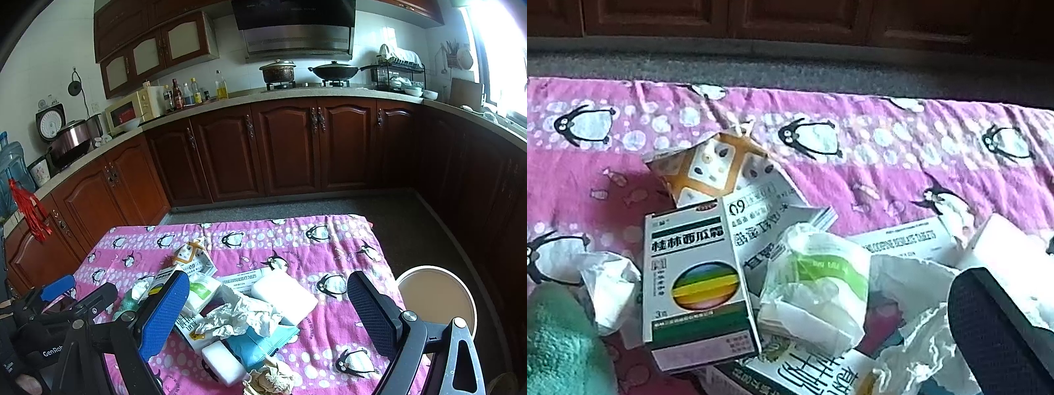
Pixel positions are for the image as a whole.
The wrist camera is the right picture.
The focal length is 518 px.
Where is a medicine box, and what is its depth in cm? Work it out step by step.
Location: (695, 285)
Edges: (643, 298), (741, 275)
Size in pixels = √((741 − 643)² + (298 − 275)²) = 101 px
Actual size ≈ 5.0 cm
Distance from the camera = focal length × actual size / size in pixels = 518 × 5.0 / 101 = 25.6 cm
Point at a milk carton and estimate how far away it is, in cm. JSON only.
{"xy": [807, 388], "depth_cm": 22.9}
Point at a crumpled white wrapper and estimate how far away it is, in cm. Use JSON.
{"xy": [816, 288], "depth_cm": 25.2}
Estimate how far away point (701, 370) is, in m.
0.252
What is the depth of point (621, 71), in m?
1.383
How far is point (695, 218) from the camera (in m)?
0.296
